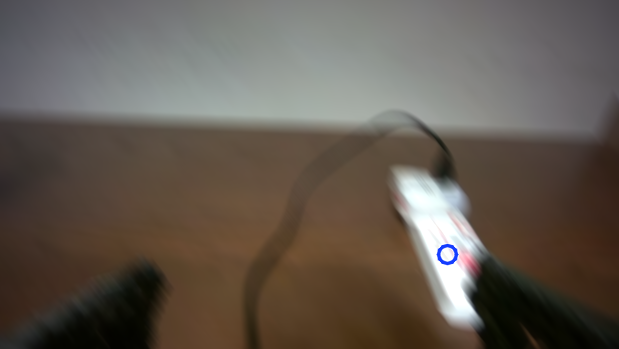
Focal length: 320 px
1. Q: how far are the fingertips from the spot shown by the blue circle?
9.8 inches
